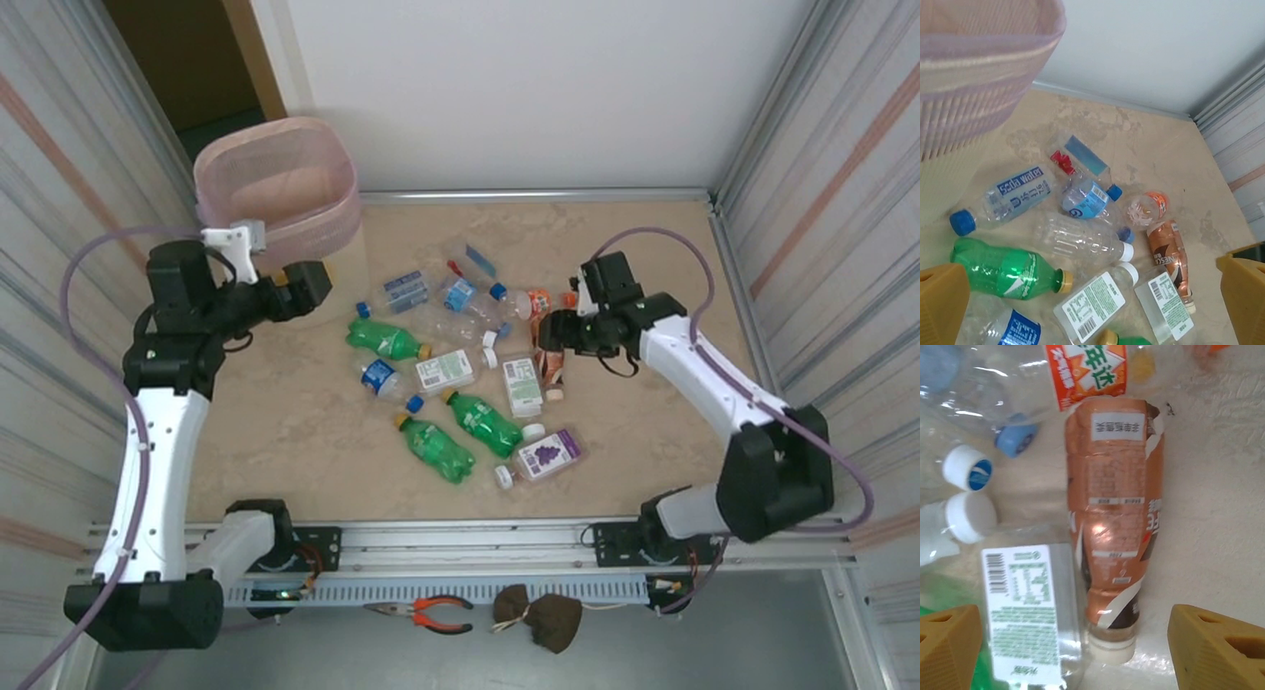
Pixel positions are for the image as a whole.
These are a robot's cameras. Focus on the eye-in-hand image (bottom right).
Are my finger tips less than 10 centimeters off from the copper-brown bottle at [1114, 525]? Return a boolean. True
